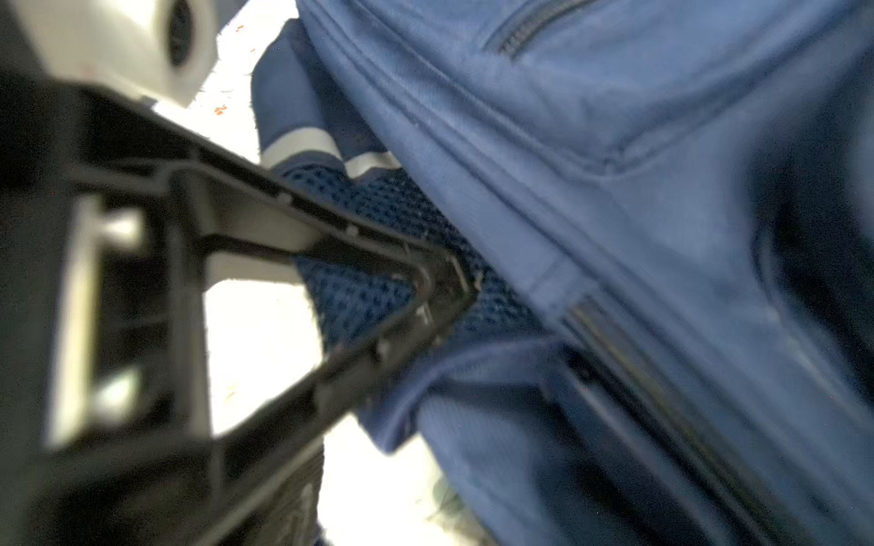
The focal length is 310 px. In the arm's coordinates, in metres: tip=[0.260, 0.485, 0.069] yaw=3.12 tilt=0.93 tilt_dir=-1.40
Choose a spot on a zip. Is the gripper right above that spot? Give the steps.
Zip: at (529, 32)
Where the gripper would land: (450, 433)
Error right in the image ≈ 0.041 m
Error up in the image ≈ 0.081 m
Image right, in the arm's axes = (cos(yaw), sin(yaw)) = (cos(3.12), sin(3.12)) = (-1.000, 0.022)
Image up, in the arm's axes = (-sin(yaw), cos(yaw)) = (-0.022, -1.000)
Move = error right · image right + error up · image up = 0.041 · (-1.000, 0.022) + 0.081 · (-0.022, -1.000) = (-0.043, -0.080) m
Target = tip + move = (0.260, 0.485) + (-0.043, -0.080) = (0.217, 0.405) m
Length of the move = √((-0.043)² + (-0.080)²) = 0.091 m
Lined up (within 0.02 m)? 0.091 ≥ 0.02, so no
